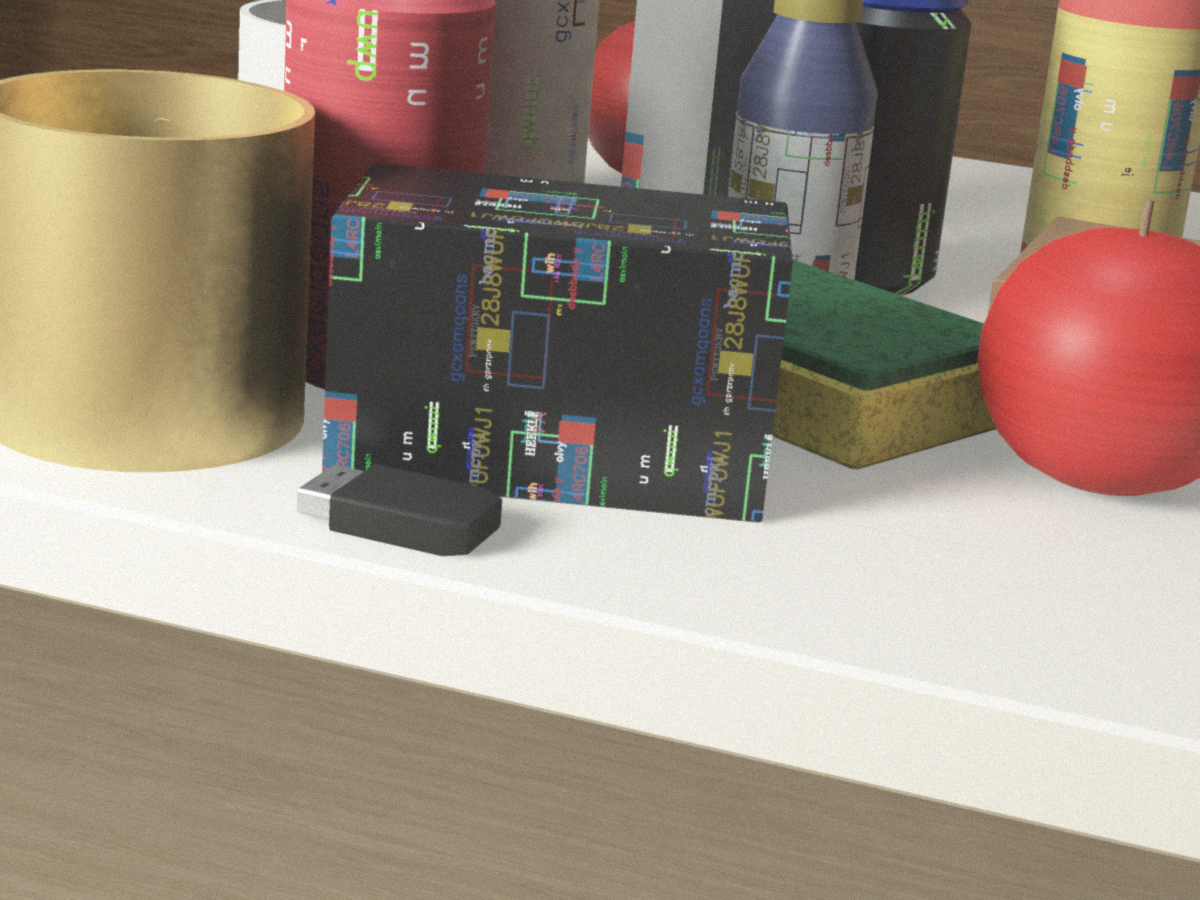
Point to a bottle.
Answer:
(809, 128)

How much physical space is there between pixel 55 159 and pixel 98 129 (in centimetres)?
8.1

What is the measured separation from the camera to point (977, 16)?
3813 millimetres

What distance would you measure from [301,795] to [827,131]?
1602 millimetres

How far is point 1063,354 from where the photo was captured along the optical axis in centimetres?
57.8

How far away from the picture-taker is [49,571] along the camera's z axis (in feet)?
1.823

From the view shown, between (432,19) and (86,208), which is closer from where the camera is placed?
(86,208)

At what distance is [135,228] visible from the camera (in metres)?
0.545

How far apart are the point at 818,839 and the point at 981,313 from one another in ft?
4.882

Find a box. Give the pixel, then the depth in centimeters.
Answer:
(558,339), 55.6 centimeters

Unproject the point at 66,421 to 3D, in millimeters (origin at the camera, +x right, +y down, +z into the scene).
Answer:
(-143, -8, 565)

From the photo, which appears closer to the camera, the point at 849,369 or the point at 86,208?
the point at 86,208

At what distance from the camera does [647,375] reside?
0.558m

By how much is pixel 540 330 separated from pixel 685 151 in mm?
267

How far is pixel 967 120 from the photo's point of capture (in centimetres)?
387.7

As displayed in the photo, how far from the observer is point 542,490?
571mm

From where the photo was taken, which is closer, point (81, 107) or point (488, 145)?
point (81, 107)

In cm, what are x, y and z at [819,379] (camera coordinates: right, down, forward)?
(6.4, -2.1, 61.8)

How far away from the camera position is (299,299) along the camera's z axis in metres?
0.589
